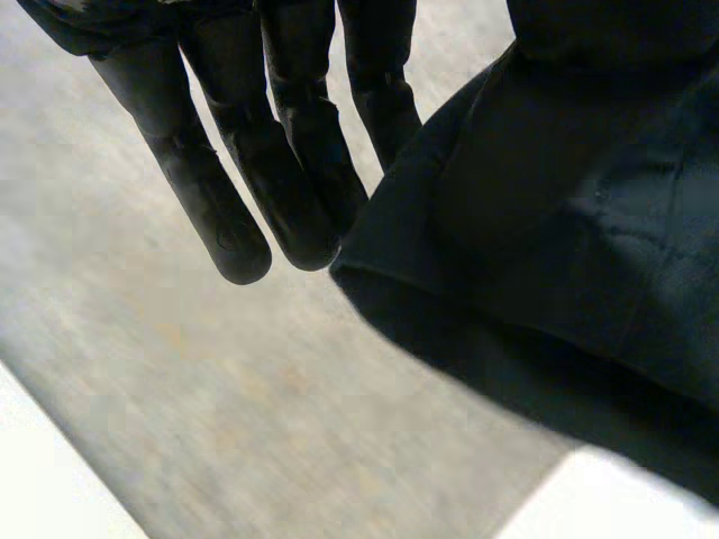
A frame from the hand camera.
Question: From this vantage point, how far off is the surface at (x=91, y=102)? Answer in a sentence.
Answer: I'd say 78.0 centimeters.

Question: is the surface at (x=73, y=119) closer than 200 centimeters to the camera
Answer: yes

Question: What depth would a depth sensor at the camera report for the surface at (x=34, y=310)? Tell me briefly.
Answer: 71.5 centimeters.

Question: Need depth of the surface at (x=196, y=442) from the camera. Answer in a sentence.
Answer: The depth is 69.9 centimeters.

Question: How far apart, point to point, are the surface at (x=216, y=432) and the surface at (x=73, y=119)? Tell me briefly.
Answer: Roughly 60.0 centimeters in a straight line.

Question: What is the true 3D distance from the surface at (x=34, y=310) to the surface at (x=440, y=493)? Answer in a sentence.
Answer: I'd say 72.8 centimeters.

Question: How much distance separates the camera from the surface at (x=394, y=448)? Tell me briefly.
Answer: About 71.7 centimeters.

